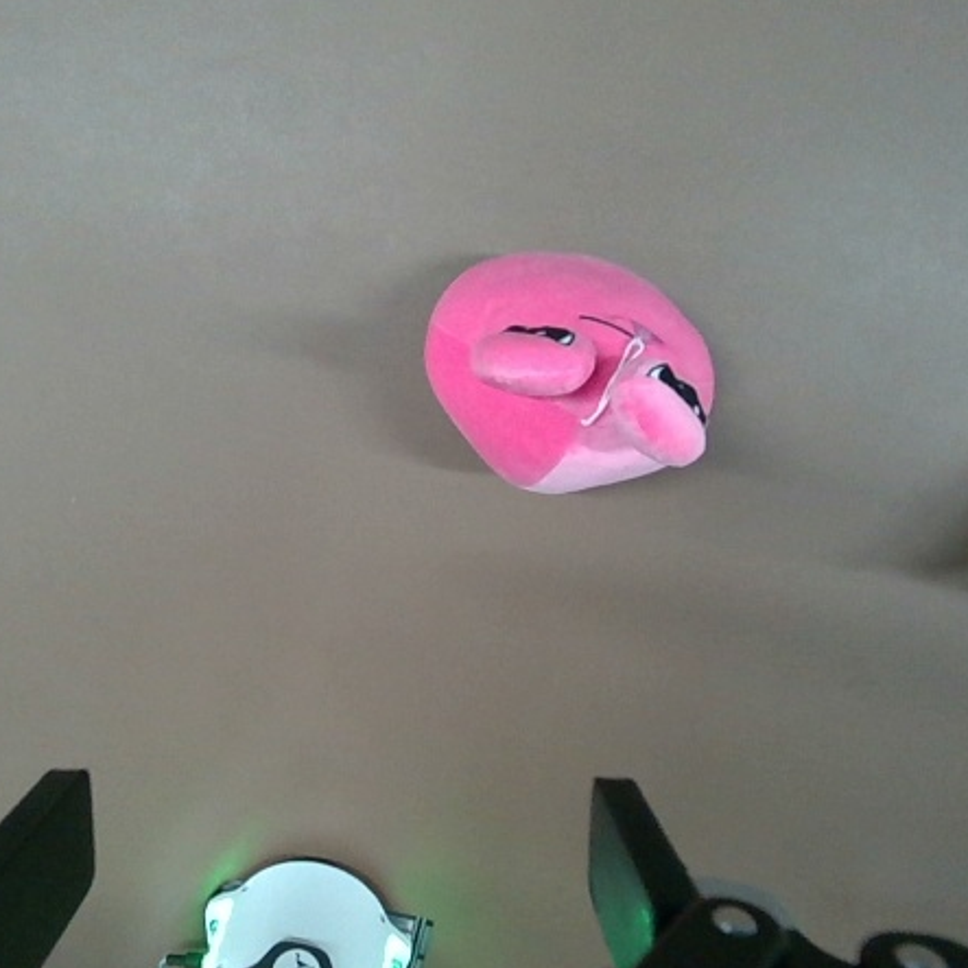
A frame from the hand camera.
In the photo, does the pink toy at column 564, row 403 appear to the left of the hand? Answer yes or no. no
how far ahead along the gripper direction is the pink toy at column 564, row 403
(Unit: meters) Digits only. 0.31
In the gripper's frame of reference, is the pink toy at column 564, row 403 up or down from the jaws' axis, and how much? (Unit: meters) up: 0.09
